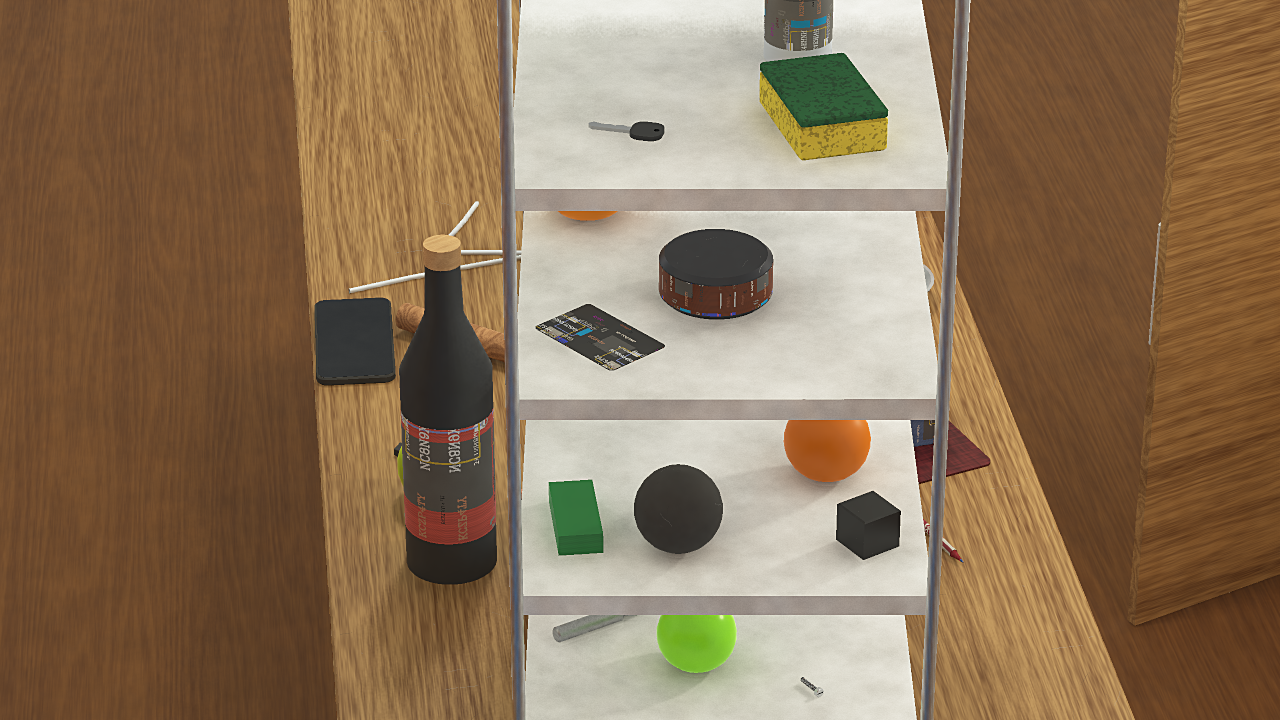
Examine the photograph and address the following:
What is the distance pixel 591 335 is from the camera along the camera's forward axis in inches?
101.00

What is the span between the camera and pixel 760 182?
7.915 ft

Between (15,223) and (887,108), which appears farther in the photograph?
(15,223)

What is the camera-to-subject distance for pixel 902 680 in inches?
108.98

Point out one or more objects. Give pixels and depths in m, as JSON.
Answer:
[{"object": "can", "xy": [715, 274], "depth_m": 2.574}, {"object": "card", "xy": [600, 337], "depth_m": 2.563}]

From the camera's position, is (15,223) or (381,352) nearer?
(381,352)

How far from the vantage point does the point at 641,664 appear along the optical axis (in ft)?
9.144

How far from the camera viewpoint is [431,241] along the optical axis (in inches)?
110.28

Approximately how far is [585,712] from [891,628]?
271 mm

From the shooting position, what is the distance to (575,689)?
2758 mm

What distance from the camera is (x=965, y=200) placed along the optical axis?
16.546 ft

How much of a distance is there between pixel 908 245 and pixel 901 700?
0.359m

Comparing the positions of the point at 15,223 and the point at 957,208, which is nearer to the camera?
the point at 957,208

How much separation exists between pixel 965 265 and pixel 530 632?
214.7 centimetres

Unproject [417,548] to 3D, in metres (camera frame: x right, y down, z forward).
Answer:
(-0.185, 0.156, 2.911)

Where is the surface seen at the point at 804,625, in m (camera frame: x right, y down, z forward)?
(0.133, 0.214, 2.834)

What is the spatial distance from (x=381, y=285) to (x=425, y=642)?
600mm

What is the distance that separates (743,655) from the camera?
9.179ft
